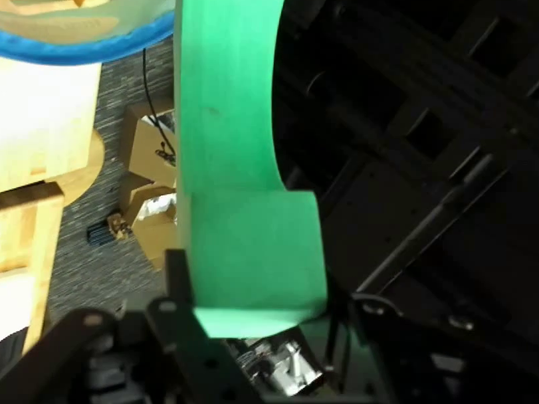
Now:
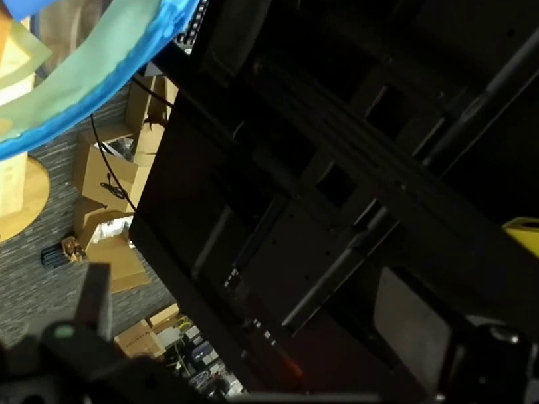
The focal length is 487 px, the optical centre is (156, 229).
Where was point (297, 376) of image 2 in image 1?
hidden
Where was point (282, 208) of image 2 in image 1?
[362, 165]
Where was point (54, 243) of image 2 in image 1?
[100, 220]
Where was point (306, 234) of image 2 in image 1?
[390, 192]
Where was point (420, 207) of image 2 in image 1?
[535, 153]
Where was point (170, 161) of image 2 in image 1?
hidden
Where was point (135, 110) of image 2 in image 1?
hidden
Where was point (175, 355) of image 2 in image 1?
hidden
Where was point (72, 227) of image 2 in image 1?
[118, 204]
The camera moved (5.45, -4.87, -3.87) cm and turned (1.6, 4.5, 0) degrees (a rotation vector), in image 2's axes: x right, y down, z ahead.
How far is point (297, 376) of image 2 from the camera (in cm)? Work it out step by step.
Same point in image 1: hidden, so can't triangulate
Depth ≈ 104.3 cm
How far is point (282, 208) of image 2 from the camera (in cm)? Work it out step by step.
Same point in image 1: (362, 165)
Lens distortion: small
With the camera's turn undone = (362, 165) rotated by (-1.6, -4.5, 0) degrees = (318, 180)
Disparity in x = 318 - 282 = 36 px
Pixels from centre = 318 - 156 = 162 px
Depth = (focal length · move right - pixels from centre · move ahead) / disparity = (487 · 5.45 - 162 · (-3.87)) / 36 = (2654.15 - (-626.94)) / 36 = 3281.09 / 36 = 91.1 cm
